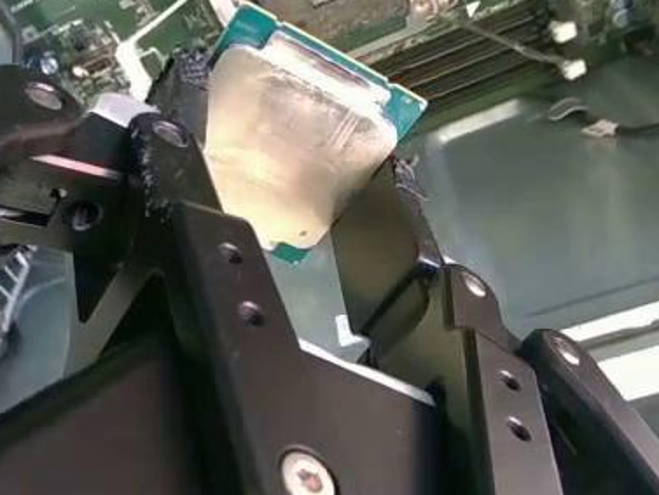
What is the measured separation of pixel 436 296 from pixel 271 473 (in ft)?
0.21

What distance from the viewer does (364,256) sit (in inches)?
5.66

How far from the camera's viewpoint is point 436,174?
0.33m

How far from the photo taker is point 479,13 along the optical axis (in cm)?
31.6

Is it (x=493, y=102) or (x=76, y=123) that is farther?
(x=493, y=102)

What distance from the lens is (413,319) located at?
12.2 cm

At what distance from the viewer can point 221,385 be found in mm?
68

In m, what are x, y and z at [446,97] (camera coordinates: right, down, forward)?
(0.056, -0.073, 0.340)

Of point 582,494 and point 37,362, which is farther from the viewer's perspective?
point 37,362

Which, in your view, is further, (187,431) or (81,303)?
(81,303)

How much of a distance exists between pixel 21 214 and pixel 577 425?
87 mm

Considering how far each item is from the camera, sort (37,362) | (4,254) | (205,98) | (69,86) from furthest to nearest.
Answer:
(37,362), (69,86), (205,98), (4,254)

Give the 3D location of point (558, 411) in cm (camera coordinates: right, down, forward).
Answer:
(3.4, 2.4, 11.2)

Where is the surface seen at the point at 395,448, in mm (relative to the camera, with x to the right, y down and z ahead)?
(7, 23, 85)

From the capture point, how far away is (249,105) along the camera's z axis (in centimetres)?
13.8

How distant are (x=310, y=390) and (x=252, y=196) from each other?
0.08 metres

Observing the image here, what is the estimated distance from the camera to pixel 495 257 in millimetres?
282

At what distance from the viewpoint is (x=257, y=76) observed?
13.5 centimetres

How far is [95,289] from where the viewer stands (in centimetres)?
10.4

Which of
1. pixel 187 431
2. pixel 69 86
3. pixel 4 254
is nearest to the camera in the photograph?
pixel 187 431

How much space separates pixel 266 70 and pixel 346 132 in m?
0.02

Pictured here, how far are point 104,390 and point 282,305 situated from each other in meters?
0.02
